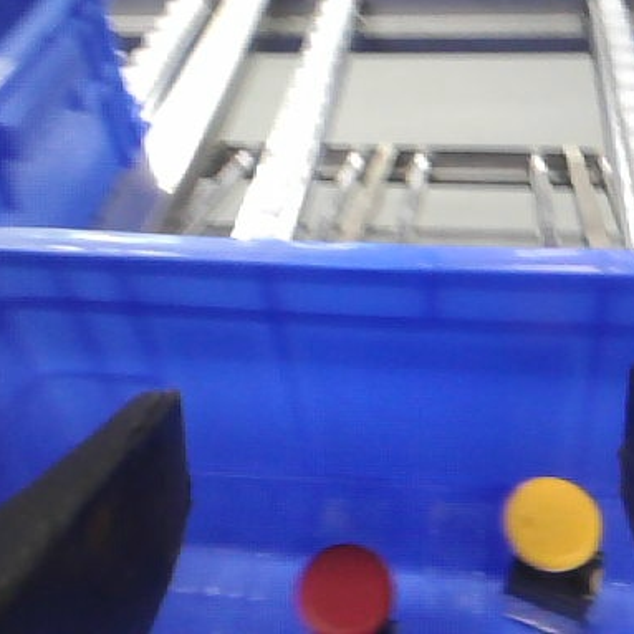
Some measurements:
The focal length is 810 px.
If I push the yellow button @ (552, 522) from its left side, will it move away from the centre or toward the centre of the photo?
Answer:
away from the centre
If you removed whichever of the red domed button @ (346, 583) or the yellow button @ (552, 522) is further right in the image, which would remain?
Answer:
the red domed button
